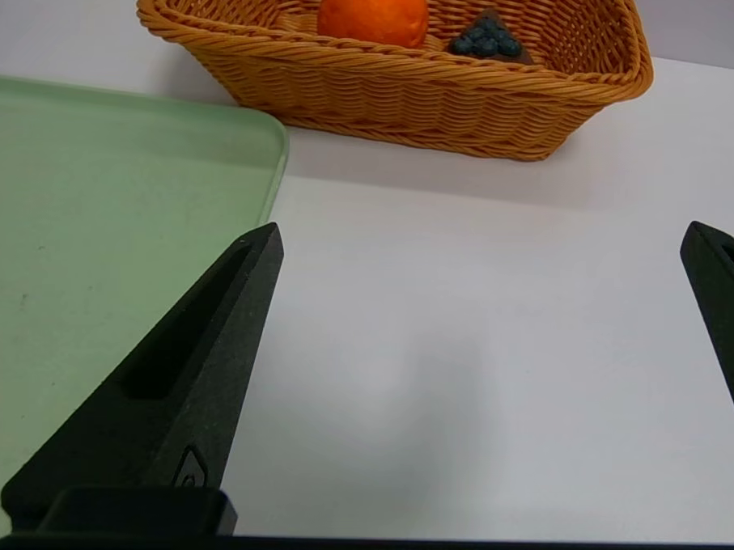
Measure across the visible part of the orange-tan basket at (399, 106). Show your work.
Physical span: about 26.8 cm
Edges: (201, 64), (651, 64)
Span in pixels = 651 - 201 = 450 px
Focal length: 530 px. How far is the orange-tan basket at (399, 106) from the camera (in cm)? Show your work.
Distance from the camera = focal length * physical span / span in pixels = 530 * 26.8 / 450 = 31.6 cm
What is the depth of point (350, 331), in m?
0.28
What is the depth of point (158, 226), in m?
0.30
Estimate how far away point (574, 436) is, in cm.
25.8
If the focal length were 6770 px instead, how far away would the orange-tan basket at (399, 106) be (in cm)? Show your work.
Distance from the camera = focal length * physical span / span in pixels = 6770 * 26.8 / 450 = 403.2 cm
